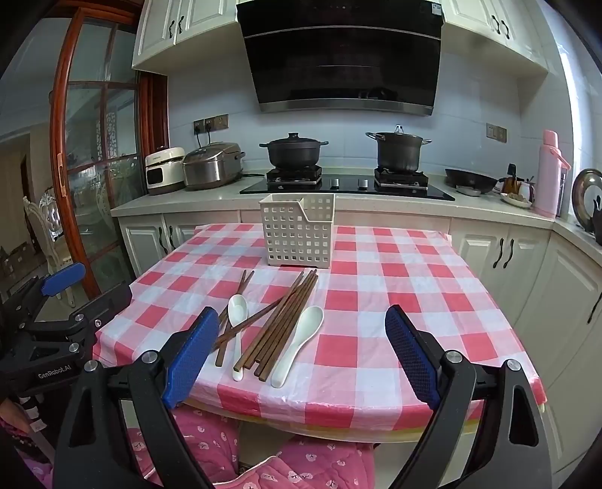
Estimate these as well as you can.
Does a leftward nudge carry the black hob at (408, 190) toward the centre or away from the centre of the image? toward the centre
If a printed copy of the photo were rotated by 180 degrees twice, where would the black hob at (408, 190) be, right or left? right
